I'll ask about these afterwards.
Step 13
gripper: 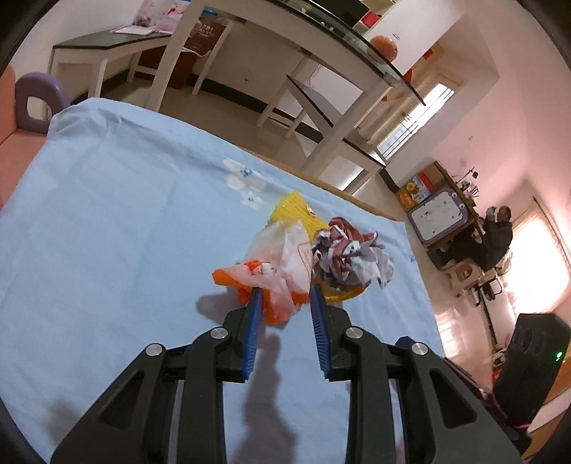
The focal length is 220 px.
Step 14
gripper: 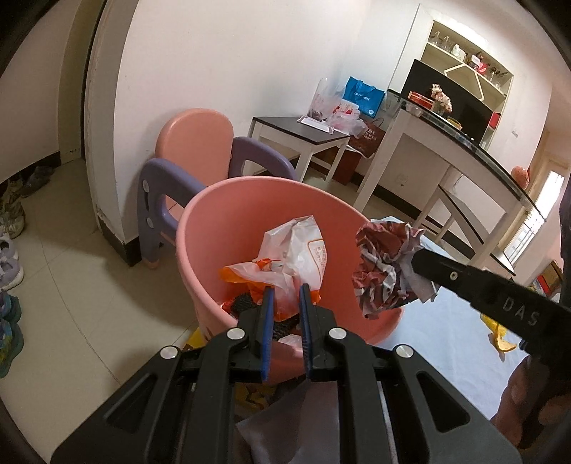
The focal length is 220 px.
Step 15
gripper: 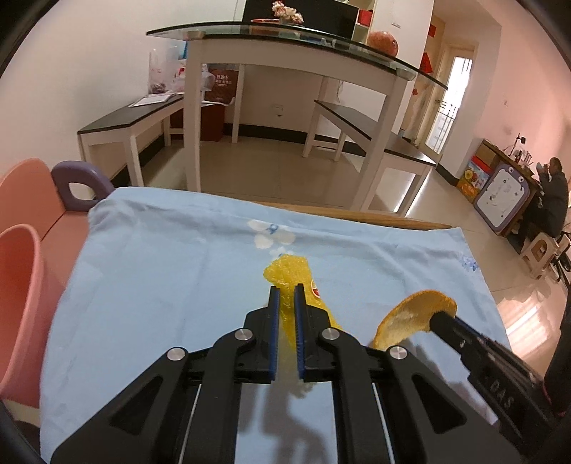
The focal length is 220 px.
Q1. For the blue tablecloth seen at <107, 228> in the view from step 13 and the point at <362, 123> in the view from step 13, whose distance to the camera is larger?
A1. The point at <362, 123> in the view from step 13 sits farther back.

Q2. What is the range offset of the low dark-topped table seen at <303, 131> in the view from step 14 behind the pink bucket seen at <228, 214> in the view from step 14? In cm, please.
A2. By about 67.5 cm.

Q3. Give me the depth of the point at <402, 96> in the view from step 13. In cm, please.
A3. It's 254.6 cm away.

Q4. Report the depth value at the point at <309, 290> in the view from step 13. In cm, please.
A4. Maybe 12.8 cm.

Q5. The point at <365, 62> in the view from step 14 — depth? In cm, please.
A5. 132.8 cm from the camera.

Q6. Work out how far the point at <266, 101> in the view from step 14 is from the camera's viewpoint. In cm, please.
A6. The camera is 87.6 cm from the point at <266, 101> in the view from step 14.

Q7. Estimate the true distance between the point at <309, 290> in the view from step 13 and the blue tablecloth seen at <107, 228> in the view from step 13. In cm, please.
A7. I get 13.8 cm.

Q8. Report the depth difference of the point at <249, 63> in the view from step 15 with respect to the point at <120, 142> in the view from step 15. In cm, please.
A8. Estimated -42.3 cm.

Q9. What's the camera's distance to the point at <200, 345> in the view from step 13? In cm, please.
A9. The camera is 6.9 cm from the point at <200, 345> in the view from step 13.

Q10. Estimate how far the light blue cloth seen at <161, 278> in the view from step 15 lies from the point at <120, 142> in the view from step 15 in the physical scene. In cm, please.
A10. Roughly 120.9 cm in a straight line.

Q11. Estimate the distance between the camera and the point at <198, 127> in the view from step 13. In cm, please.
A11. It's 109.0 cm away.

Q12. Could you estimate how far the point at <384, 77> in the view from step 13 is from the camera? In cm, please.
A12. I'd say 47.2 cm.

